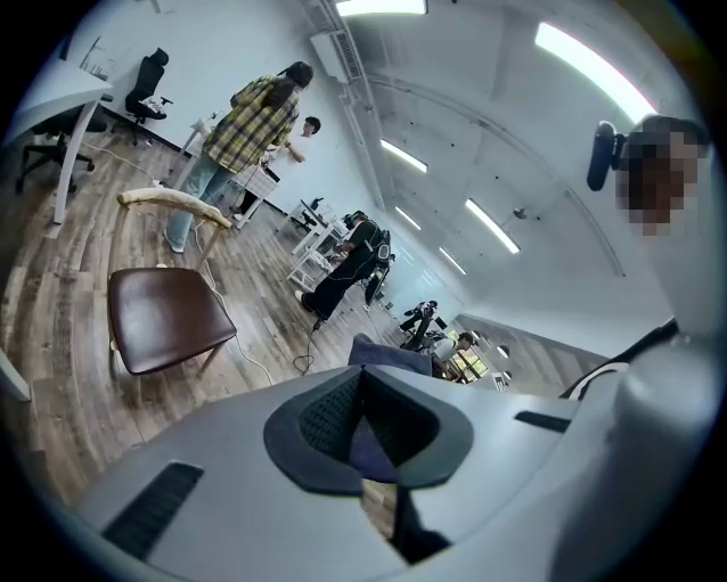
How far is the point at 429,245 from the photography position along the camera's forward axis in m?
5.52

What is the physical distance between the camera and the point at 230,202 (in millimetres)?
2115

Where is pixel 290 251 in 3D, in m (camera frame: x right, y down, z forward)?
(-1.294, -0.701, 2.836)

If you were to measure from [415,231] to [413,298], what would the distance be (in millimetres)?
2367

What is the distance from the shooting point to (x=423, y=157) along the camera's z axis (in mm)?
3392

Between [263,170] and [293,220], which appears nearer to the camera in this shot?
[263,170]

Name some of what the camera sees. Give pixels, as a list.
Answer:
- wooden floor (62,291)
- brown-seated chair (168,319)
- plaid shirt (256,124)

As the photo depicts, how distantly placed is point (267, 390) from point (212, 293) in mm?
719

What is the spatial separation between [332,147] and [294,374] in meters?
4.68

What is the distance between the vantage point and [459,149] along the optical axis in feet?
8.06

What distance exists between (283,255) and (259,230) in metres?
0.57

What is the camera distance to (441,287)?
203.52 inches

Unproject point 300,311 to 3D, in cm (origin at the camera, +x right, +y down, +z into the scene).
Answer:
(-68.3, 22.4, 178.4)

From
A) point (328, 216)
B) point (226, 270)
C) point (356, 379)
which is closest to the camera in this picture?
point (356, 379)

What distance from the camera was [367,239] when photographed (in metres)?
1.68

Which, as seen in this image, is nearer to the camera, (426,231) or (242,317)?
(242,317)

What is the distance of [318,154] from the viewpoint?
331.6 centimetres

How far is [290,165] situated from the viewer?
2.00 meters
